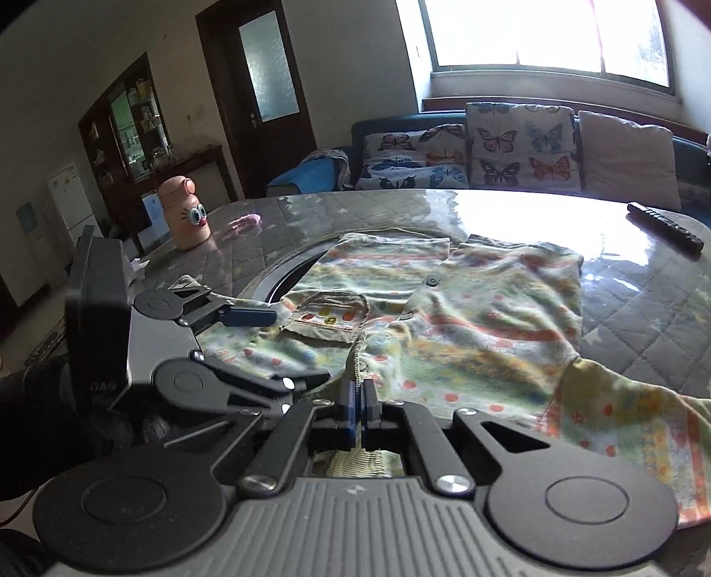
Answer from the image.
(1) Tell which is farther away: the point at (167, 531) or the point at (636, 314).
Solution: point at (636, 314)
(2) Please tell me the depth of the point at (381, 199) as seen from the camera. Answer in centimeters. Just the number.
Solution: 61.6
(3) Can you measure the point at (167, 531) to the point at (402, 243)? Answer in centimeters. Just the number.
Solution: 44.0
(4) The point at (537, 115) or the point at (588, 410): which one is farther away from the camera?
Solution: point at (537, 115)
(5) camera to the point at (361, 83) distance pls
Answer in centimeters. Just the number.
Solution: 180.4
(6) How far is the point at (402, 243) from me, looking through this camera? Answer in centimeters. Just the number.
Solution: 45.1
